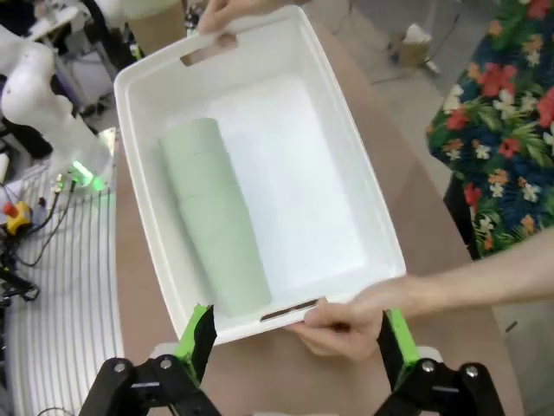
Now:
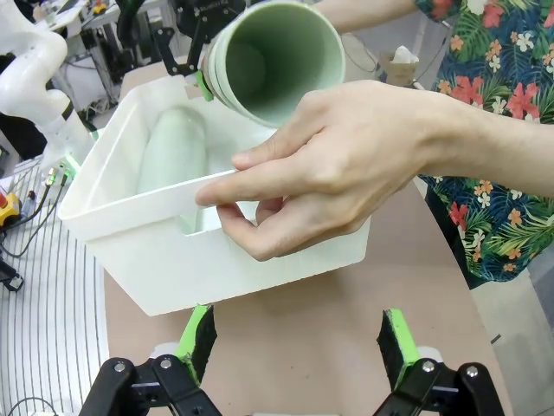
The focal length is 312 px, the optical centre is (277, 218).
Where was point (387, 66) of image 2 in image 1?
[399, 46]
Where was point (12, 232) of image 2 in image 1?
[25, 241]
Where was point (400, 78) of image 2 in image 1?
[413, 57]
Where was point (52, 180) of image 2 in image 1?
[61, 187]
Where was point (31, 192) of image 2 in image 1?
[41, 199]
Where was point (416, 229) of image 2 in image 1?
[435, 231]
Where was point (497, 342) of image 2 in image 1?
[513, 330]
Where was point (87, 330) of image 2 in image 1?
[105, 338]
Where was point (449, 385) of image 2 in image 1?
on the gripper
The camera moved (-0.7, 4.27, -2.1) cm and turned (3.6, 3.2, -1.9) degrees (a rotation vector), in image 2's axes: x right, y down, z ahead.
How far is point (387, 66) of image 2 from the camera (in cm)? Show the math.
Same point in image 1: (399, 46)
Lens distortion: too large to triangulate
Estimated depth ≈ 210.0 cm
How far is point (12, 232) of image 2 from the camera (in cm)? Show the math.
Same point in image 1: (25, 241)
Lens distortion: too large to triangulate
Estimated depth ≈ 69.7 cm
